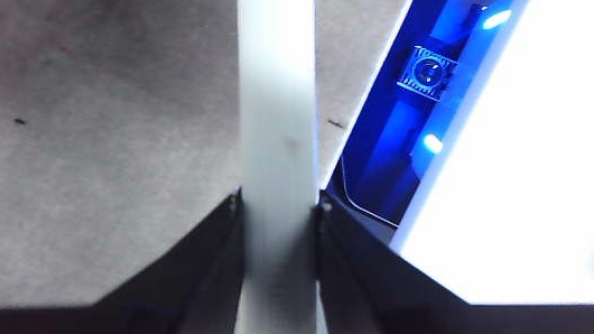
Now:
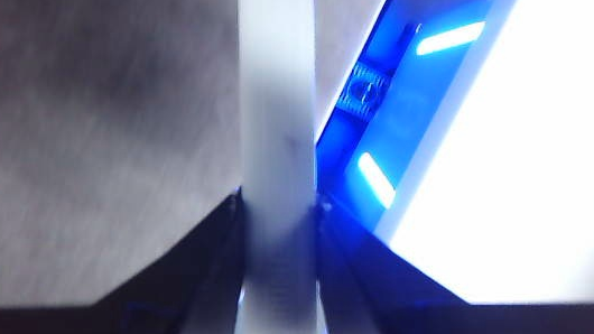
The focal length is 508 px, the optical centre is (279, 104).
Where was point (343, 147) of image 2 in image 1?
[410, 128]
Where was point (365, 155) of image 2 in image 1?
[431, 136]
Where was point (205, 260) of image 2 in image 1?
on the gripper
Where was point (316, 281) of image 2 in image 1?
moved
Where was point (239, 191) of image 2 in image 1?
on the gripper
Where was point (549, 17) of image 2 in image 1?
out of view
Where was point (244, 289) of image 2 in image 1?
moved
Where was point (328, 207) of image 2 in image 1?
on the gripper
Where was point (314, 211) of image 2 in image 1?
on the gripper
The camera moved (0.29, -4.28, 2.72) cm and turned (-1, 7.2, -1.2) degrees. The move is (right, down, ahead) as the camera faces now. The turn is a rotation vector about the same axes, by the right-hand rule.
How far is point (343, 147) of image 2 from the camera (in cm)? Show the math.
Same point in image 1: (410, 128)
Lens distortion: small
Without the rotation = (410, 128) rotated by (1, -7.2, 1.2) degrees = (343, 121)
Parallax in y = 121 - 147 = -26 px
Pixels from centre = 121 - 104 = 17 px
Depth = (focal length · move down - pixels from centre · move ahead) / parallax = (508 · (-4.28) - 17 · 2.72) / (-26) = (-2174.24 - 46.24) / (-26) = -2220.48 / (-26) = 85.4 cm
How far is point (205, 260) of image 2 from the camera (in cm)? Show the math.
Same point in image 1: it moves with the camera, so can't triangulate
Depth ≈ 9.3 cm
